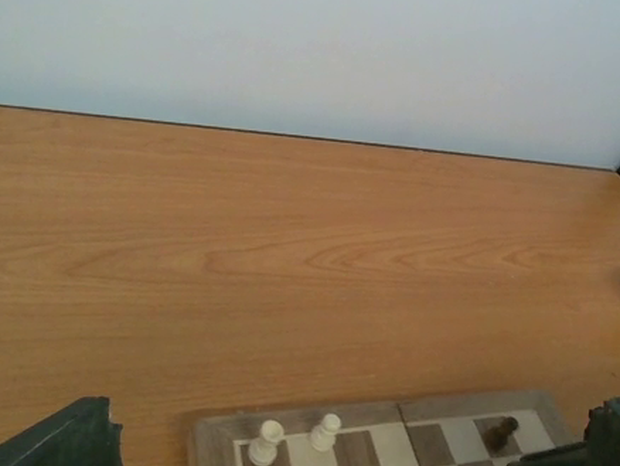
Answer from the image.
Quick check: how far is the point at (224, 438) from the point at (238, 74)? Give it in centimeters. About 41 cm.
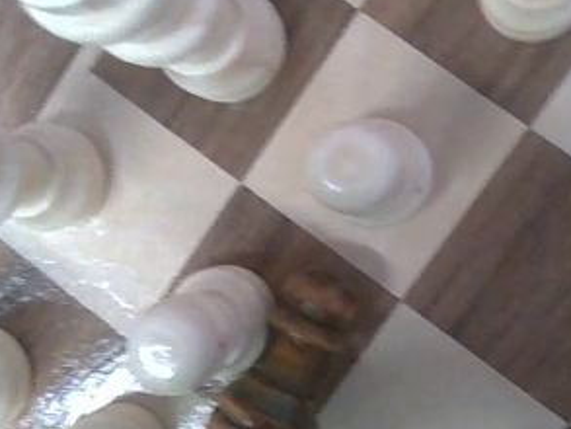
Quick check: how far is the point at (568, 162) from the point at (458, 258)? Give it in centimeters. About 2 cm.
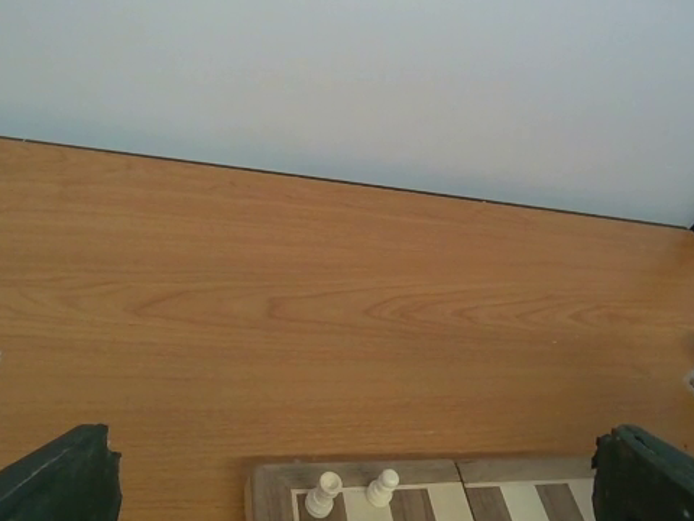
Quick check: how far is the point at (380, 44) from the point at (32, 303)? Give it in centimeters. About 40 cm.
